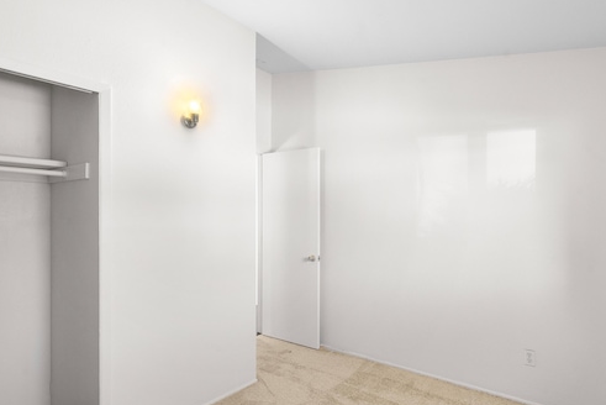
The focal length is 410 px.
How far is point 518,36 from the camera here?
2.86 metres

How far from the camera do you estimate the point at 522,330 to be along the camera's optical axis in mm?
3060

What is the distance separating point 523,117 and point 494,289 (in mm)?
1360

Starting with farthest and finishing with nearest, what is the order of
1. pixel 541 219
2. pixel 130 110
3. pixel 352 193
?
1. pixel 352 193
2. pixel 541 219
3. pixel 130 110

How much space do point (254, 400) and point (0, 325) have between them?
1699mm

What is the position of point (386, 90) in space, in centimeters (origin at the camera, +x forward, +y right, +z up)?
(375, 78, 102)

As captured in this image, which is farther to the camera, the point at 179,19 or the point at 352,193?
the point at 352,193

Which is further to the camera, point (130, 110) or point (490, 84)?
point (490, 84)

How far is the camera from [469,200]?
330 centimetres

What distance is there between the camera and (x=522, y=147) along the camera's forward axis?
3075 millimetres

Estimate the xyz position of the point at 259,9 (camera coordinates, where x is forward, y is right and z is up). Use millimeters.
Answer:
(2820, -286, 1301)

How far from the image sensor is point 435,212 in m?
3.47

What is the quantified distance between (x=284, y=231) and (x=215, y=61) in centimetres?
187

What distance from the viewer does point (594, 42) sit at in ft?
9.20

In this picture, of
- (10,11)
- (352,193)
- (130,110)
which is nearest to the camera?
(10,11)

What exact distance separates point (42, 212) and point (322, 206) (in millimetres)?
2360

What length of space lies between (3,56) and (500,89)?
3197 millimetres

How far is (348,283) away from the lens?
3.97 meters

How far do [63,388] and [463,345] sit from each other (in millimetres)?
2944

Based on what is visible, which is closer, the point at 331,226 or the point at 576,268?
the point at 576,268

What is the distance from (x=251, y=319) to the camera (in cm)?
323

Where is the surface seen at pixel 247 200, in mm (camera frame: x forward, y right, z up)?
(3194, -427, 10)

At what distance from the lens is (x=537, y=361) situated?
299 cm
